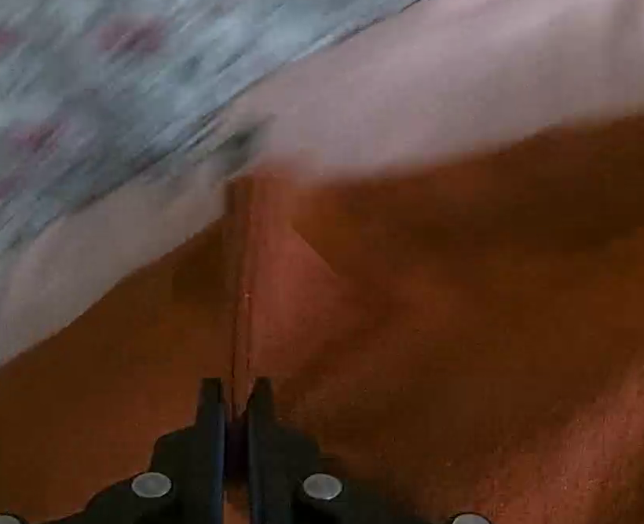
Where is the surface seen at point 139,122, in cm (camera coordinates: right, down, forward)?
(-14.3, -11.4, 35.7)

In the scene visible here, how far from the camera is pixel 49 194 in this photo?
0.434 metres

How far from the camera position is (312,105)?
0.287 m

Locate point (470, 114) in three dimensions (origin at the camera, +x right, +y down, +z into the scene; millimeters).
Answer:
(76, -73, 227)

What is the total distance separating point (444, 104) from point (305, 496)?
0.214 metres

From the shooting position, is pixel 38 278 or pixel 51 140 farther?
pixel 38 278

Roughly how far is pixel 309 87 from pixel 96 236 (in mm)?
243

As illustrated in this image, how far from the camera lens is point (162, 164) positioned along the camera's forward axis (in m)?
0.375

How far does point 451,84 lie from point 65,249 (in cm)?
38.8

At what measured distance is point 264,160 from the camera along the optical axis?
297 millimetres

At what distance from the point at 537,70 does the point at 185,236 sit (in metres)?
0.246

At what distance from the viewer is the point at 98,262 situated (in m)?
0.390

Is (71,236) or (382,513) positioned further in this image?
(71,236)

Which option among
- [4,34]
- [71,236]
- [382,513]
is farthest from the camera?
[71,236]

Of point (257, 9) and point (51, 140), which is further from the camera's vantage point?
point (51, 140)

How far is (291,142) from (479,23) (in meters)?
0.134

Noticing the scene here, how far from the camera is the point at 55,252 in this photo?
0.443 metres

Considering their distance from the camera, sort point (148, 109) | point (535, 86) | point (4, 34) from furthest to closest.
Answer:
1. point (148, 109)
2. point (4, 34)
3. point (535, 86)

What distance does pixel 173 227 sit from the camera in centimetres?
33.7

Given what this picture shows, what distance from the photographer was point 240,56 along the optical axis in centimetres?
30.6

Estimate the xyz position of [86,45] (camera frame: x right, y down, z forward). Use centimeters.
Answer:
(-15.8, -15.5, 28.6)

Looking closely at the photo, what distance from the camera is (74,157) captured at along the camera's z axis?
1.276 feet

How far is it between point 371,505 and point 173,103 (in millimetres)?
335
